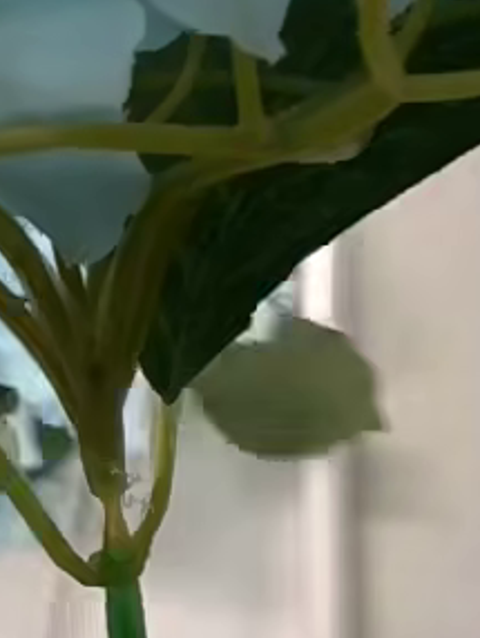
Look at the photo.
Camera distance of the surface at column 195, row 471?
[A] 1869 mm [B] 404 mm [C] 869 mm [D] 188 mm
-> [B] 404 mm
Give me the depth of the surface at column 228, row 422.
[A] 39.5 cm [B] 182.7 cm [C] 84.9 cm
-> [A] 39.5 cm
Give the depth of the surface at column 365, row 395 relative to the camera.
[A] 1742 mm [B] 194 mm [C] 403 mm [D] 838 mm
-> [C] 403 mm
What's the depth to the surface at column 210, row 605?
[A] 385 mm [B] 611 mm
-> [A] 385 mm
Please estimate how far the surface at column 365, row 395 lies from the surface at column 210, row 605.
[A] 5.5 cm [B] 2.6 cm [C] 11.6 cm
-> [C] 11.6 cm
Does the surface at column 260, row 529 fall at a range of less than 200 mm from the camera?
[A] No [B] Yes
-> [A] No
